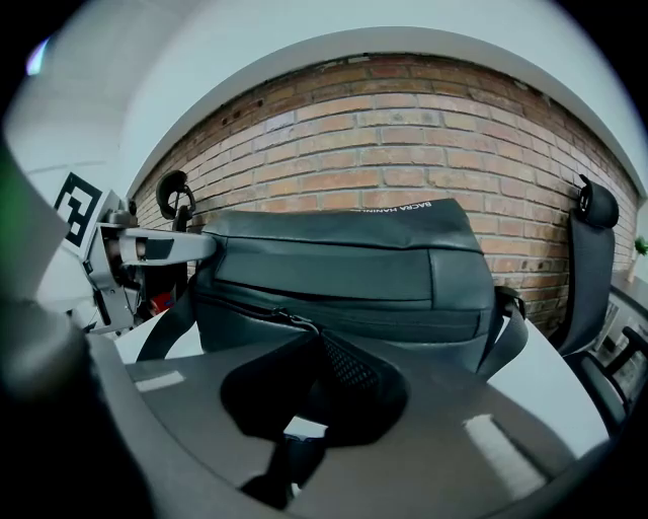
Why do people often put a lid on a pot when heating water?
A lid keeps the heat in, so the water boils sooner.
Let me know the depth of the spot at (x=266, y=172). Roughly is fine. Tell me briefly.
Approximately 19 in.
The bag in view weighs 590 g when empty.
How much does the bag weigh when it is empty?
590 g
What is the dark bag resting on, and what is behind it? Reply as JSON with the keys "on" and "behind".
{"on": "white table", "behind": "brick wall"}
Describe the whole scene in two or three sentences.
A dark bag with a strap lies on a white table in front of a brick wall. Robotic equipment and a black-and-white square marker are on the left, and a dark office chair with a headrest is on the right. Parts of the gripper, including its black fingertips, fill the lower part of the view.
